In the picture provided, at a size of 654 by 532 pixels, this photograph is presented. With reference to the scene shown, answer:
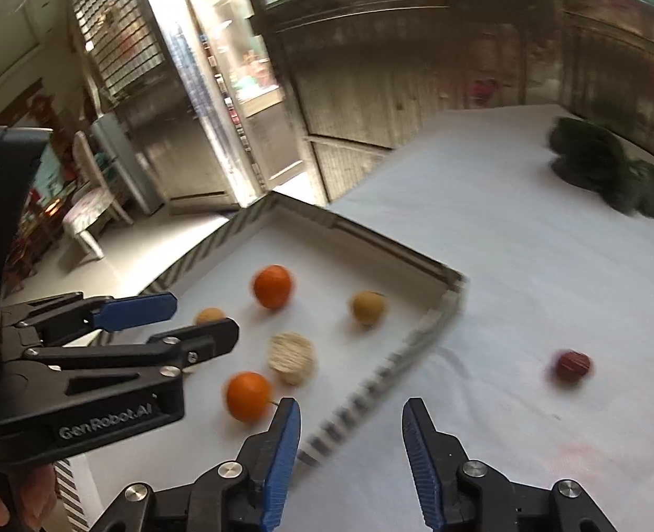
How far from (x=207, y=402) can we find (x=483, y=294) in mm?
222

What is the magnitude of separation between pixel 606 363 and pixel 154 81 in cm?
214.7

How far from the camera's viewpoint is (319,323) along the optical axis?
23.8 cm

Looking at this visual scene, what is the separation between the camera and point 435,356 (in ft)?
0.647

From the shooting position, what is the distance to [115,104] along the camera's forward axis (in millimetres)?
1627

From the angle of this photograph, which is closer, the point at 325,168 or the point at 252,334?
the point at 252,334

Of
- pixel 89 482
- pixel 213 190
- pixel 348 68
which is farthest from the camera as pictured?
pixel 213 190

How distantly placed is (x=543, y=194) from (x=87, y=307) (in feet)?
1.334

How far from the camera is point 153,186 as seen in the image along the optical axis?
2.375m

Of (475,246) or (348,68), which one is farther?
(348,68)

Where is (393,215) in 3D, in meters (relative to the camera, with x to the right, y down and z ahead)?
(0.065, -0.051, 0.313)

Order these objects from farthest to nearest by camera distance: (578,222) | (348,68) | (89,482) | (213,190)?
(213,190) > (348,68) > (578,222) > (89,482)

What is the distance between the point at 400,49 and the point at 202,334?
75.3 centimetres

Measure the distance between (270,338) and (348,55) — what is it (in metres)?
0.805

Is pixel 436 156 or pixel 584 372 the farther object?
pixel 436 156

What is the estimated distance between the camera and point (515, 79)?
0.463m

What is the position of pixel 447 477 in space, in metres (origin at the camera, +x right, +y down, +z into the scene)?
(0.031, 0.052, 0.064)

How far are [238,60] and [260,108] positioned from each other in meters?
0.361

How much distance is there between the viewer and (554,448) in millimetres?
131

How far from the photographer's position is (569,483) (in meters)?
0.051

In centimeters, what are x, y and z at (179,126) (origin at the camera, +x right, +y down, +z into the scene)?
(-88.2, -87.6, 168.5)

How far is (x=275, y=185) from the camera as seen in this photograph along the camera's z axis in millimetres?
2119

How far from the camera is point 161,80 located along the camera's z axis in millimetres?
1461
